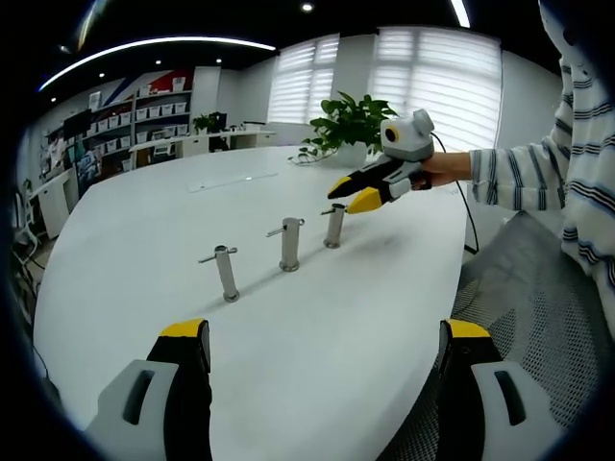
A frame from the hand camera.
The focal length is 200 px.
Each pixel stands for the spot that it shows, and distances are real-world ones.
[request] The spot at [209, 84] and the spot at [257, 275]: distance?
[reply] The actual distance between the spot at [209, 84] and the spot at [257, 275] is close to 5.68 meters.
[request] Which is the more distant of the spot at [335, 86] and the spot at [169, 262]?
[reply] Seen from the camera, of the spot at [335, 86] and the spot at [169, 262] the further one is the spot at [335, 86].
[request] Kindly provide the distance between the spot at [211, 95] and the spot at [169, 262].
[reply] The straight-line distance between the spot at [211, 95] and the spot at [169, 262] is 5.55 meters.
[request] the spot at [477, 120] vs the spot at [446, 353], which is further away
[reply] Measured from the camera, the farther of the spot at [477, 120] and the spot at [446, 353] is the spot at [477, 120].
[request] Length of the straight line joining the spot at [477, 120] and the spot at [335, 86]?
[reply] A string stretched from the spot at [477, 120] to the spot at [335, 86] would measure 2.08 meters.
